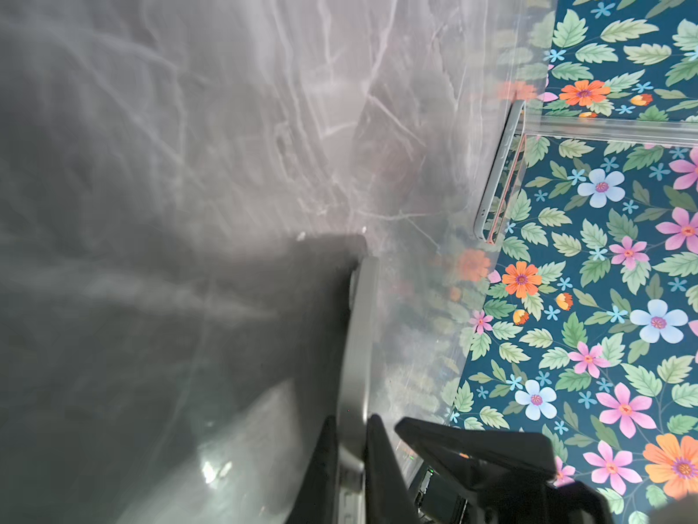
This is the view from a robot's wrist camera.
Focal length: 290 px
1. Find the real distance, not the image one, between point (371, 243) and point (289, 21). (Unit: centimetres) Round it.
8
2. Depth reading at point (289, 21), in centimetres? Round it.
7
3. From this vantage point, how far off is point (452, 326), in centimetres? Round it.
41
